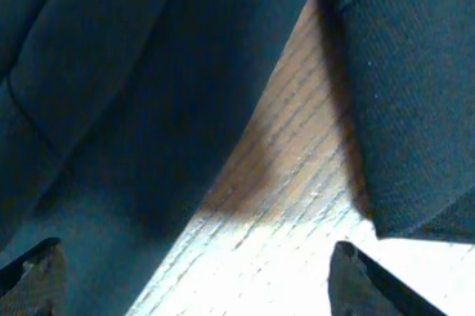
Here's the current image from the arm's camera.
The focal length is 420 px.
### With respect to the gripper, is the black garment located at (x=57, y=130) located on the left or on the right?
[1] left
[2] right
[1] left

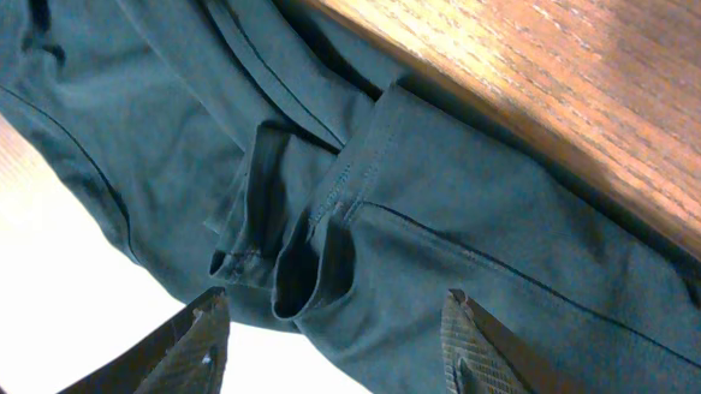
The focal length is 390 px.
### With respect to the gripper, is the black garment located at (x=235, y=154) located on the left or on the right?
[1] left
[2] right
[1] left

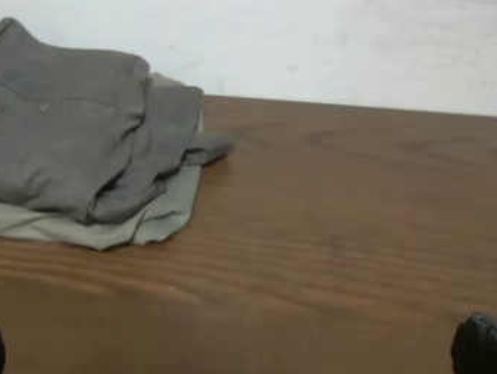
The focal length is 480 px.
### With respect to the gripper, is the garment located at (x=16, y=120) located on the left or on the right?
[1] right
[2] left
[2] left

